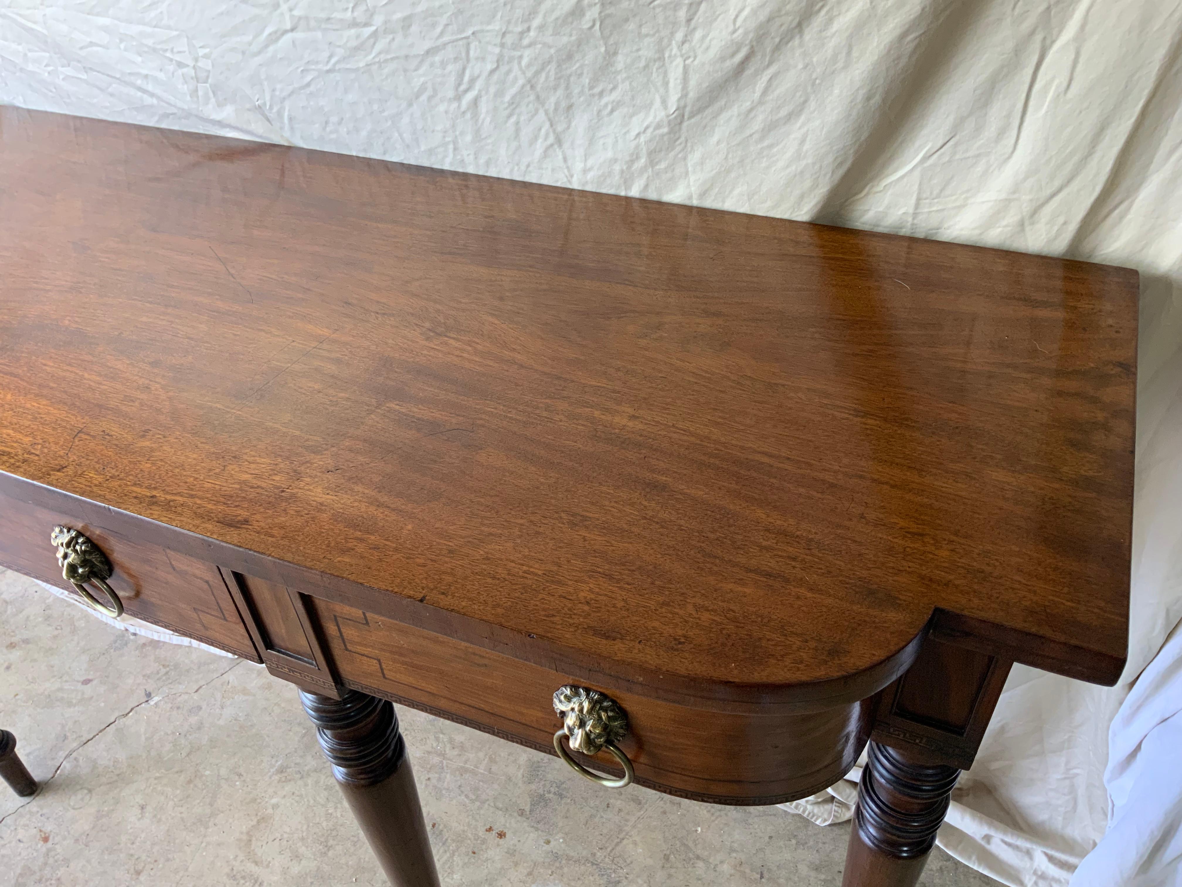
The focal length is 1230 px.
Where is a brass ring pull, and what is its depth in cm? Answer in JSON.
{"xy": [591, 731], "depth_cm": 84.4}
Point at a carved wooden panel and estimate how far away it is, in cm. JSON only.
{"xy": [942, 703], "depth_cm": 86.7}
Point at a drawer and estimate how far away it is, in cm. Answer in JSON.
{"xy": [527, 698], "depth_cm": 89.8}
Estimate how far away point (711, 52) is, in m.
1.14
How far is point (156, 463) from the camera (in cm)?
89.9
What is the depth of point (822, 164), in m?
1.17
